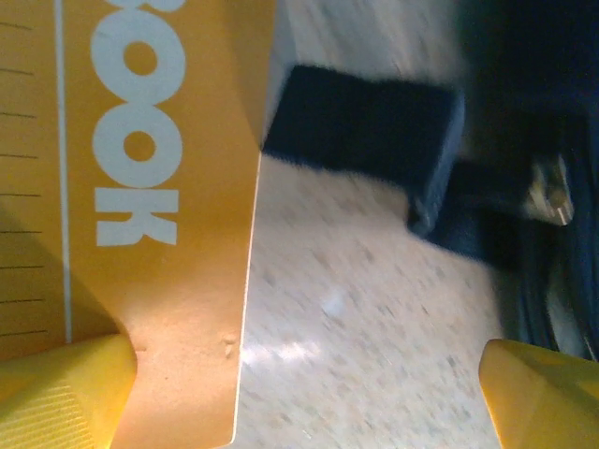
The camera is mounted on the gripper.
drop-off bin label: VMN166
Is the spot at pixel (x=279, y=409) more remote from the camera than the spot at pixel (x=93, y=139)? (Y/N) -> Y
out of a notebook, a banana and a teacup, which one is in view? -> notebook
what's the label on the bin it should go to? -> VMN166
How far is the spot at pixel (x=162, y=365) located from the spot at pixel (x=404, y=41) in cm? -> 11.4 cm
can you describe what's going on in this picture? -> an orange-yellow notebook cover with pale lettering lies on a shiny speckled surface, with dark navy strap-like fabric beside it. more dark material and a small blurry metallic-looking bit are on the right. two yellow gripper fingers poke in from the bottom corners.
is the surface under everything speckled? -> yes, it's speckled
Is the gap between the camera and the dark strap located at (x=371, y=131) smaller than 20 cm? (Y/N) -> Y
distance the dark strap located at (x=371, y=131) and the spot at pixel (x=237, y=259)
Report lengths in cm. -> 4.8 cm
